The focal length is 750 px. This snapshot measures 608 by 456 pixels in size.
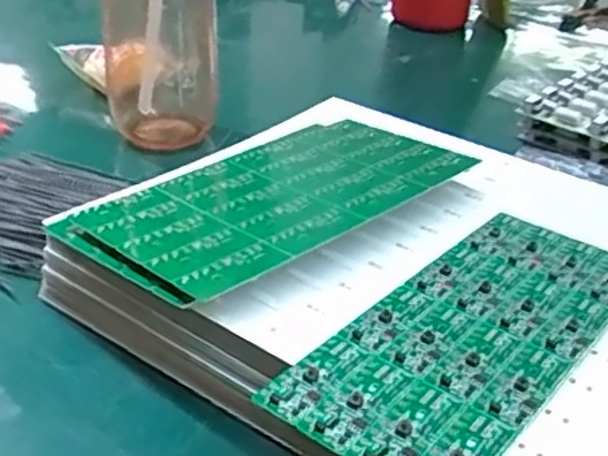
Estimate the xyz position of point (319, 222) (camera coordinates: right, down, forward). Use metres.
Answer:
(0.007, -0.002, 0.345)

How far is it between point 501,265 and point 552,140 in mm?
238

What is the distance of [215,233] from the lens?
1.097ft

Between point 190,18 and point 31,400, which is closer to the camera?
point 31,400

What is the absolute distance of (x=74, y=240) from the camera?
339mm

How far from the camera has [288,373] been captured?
0.277 metres

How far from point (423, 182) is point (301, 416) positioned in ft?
0.532

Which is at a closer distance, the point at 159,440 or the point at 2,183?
the point at 159,440

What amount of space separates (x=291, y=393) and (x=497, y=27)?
660mm

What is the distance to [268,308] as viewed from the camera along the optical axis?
0.315 meters

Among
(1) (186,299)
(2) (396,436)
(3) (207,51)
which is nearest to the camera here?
(2) (396,436)

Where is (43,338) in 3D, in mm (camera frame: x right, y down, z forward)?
(-121, 51, 355)

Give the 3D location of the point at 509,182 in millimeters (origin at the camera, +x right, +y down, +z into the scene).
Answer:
(117, -26, 425)

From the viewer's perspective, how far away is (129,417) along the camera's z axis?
31.1 cm

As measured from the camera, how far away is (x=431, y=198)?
1.325ft

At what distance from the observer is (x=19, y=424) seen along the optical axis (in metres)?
0.304

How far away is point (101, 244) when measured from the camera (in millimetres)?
330

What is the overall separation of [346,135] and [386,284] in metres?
0.134

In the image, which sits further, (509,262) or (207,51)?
(207,51)

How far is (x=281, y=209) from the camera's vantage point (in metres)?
0.356

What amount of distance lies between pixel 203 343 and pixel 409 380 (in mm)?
89

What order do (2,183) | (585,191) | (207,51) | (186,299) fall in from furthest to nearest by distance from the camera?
(207,51)
(2,183)
(585,191)
(186,299)

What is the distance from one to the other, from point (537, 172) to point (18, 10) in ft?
2.830
